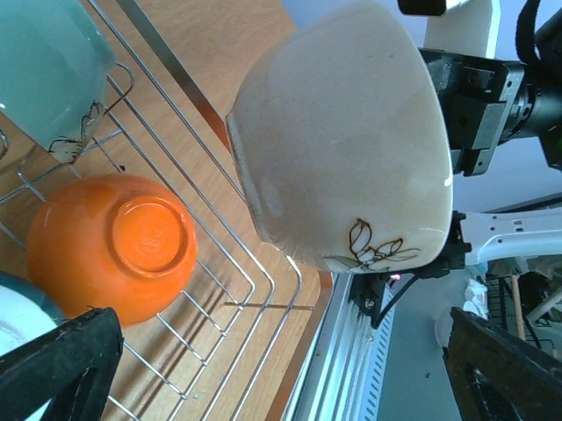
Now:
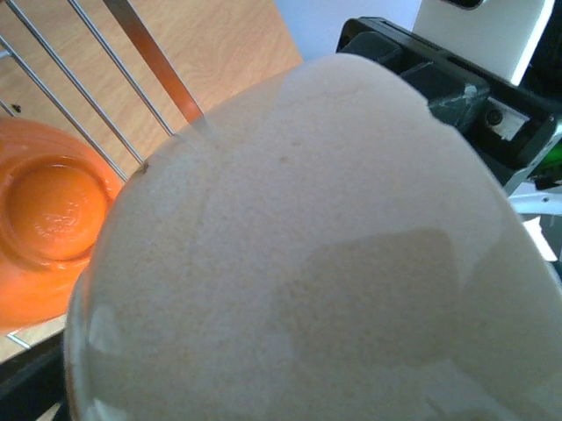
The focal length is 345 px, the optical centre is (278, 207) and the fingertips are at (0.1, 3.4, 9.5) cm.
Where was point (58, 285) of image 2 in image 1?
[148, 290]
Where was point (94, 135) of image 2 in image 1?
[174, 184]
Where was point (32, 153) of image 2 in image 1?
[133, 196]
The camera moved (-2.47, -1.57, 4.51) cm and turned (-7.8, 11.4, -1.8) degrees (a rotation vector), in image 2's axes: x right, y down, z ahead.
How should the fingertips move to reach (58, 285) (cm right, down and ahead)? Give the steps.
In image 1: (148, 290)
Lens distortion: small
With the camera's turn undone = (148, 290) rotated by (7.8, -11.4, 1.8) degrees = (64, 242)
Disparity in y = 242 − 285 = -43 px
Pixels from centre = 242 − 207 = 35 px
Depth = (focal length × move down − pixels from centre × move ahead) ÷ disparity = (345 × (-1.57) − 35 × 4.51) ÷ (-43) = (-541.65 − 157.85) ÷ (-43) = -699.5 ÷ (-43) = 16.3 cm
Right of the camera = (x − centre x) × depth ÷ focal length = (58 − 278) × 16.3 ÷ 345 = -10.4 cm
Down from the camera = (y − centre y) × depth ÷ focal length = (285 − 207) × 16.3 ÷ 345 = 3.7 cm
From the fingertips = (right, down, depth) − fingertips = (-10.4, 3.7, 16.3) − (0.1, 3.4, 9.5) = (-10.5, 0.3, 6.8) cm
Is that point where the fingertips would close? no
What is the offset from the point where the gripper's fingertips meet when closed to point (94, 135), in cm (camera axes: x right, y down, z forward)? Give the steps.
In image 1: (174, 184)
Lens distortion: small
With the camera's turn undone = (174, 184) rotated by (7.8, -11.4, 1.8) degrees = (92, 127)
Disparity in y = 127 − 135 = -8 px, too small to triangulate
Depth by eye ≈ 26.6 cm
Right of the camera = (x − centre x) × depth ÷ focal length = (94 − 278) × 26.6 ÷ 345 = -14.2 cm
Down from the camera = (y − centre y) × depth ÷ focal length = (135 − 207) × 26.6 ÷ 345 = -5.6 cm
From the fingertips = (right, down, depth) − fingertips = (-14.2, -5.6, 26.6) − (0.1, 3.4, 9.5) = (-14.3, -9.0, 17.1) cm
Is that point where the fingertips would close? no
